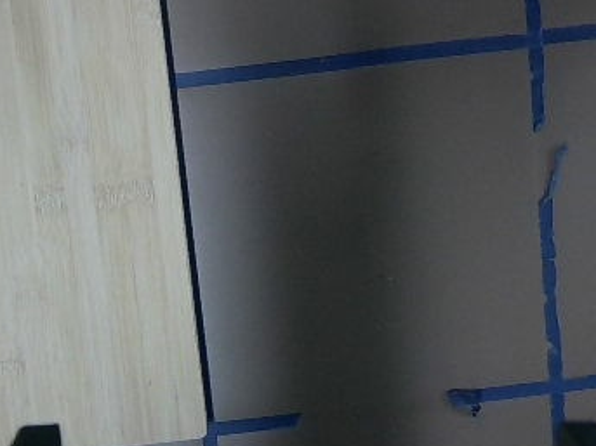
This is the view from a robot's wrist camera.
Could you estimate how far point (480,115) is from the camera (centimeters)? ~53.4 cm
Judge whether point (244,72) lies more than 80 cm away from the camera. No
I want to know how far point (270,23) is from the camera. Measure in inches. ~20.0 in
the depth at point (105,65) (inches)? ~19.5 in
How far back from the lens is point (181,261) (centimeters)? ~52.8 cm
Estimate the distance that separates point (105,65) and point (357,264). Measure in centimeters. ~21.1 cm
